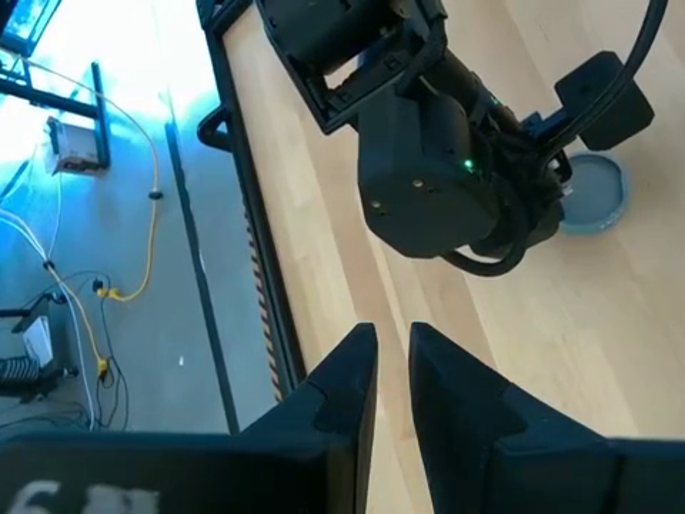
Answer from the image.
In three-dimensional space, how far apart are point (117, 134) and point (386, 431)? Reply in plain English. The segment joining point (117, 134) and point (386, 431) has a length of 282.7 centimetres.
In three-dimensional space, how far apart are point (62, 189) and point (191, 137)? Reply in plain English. The segment joining point (62, 189) and point (191, 137) has a length of 152.7 centimetres.
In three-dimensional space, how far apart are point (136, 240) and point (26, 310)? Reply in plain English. The segment joining point (136, 240) and point (26, 310) has a length of 127.5 centimetres.
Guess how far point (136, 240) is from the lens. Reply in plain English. The z-distance from the camera to point (136, 240) is 257.4 centimetres.
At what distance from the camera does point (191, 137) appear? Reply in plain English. The z-distance from the camera to point (191, 137) is 231.1 centimetres.
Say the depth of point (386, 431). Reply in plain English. Point (386, 431) has a depth from the camera of 51.4 centimetres.
